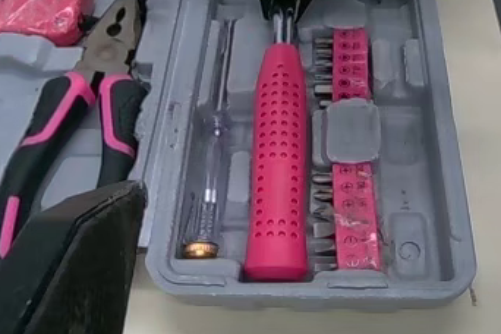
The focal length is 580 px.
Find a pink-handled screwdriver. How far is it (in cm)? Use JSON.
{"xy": [276, 164], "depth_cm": 23.4}
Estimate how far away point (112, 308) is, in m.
0.083
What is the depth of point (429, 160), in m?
0.243
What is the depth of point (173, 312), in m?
0.219
